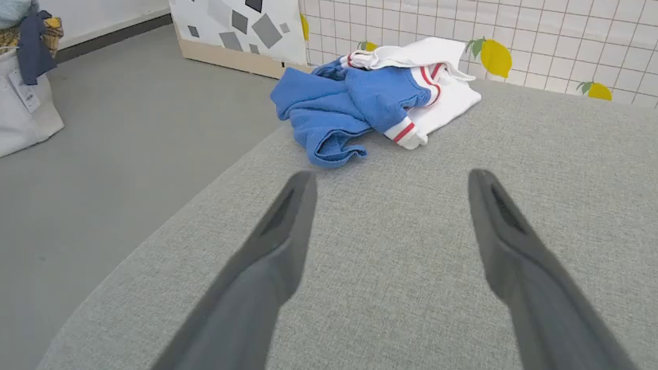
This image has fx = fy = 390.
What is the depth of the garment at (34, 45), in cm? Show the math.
Physical size ~ 16.1 cm
Endpoints: (31, 12), (38, 75)
Size in pixels = sqrt((38 - 31)**2 + (75 - 12)**2) = 63 px
Depth = focal length * physical size / size in pixels = 390 * 16.1 / 63 = 99.7 cm
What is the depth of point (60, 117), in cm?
112.2
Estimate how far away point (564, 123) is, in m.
0.395
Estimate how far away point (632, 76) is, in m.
0.873
